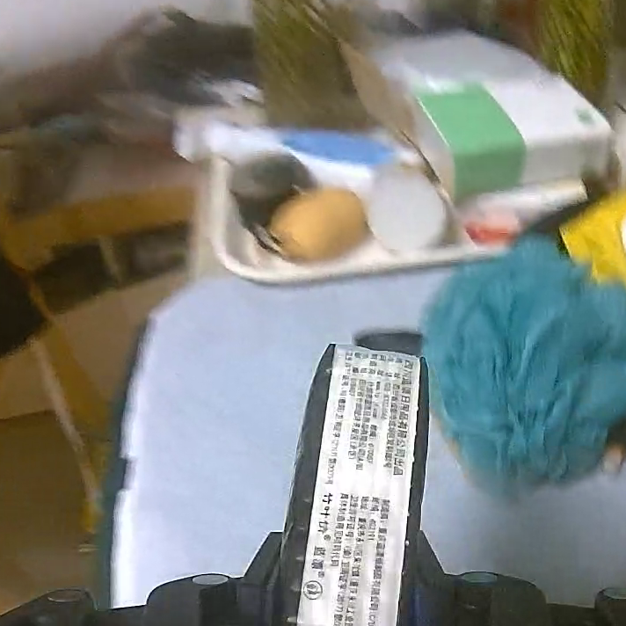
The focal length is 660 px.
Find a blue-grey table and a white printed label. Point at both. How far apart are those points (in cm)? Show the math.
Blue-grey table: at (213, 420), depth ≈ 37.9 cm
White printed label: at (362, 508), depth ≈ 11.9 cm
Difference across the image ≈ 8.2 cm
Depth difference = 37.9 − 11.9 = 26.0 cm
Distance = √(difference across the image² + depth difference²) = √(8.2² + 26.0²) = 27.3 cm
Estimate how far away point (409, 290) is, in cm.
43.9
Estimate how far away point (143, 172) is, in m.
0.754
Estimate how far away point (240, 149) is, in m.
0.535
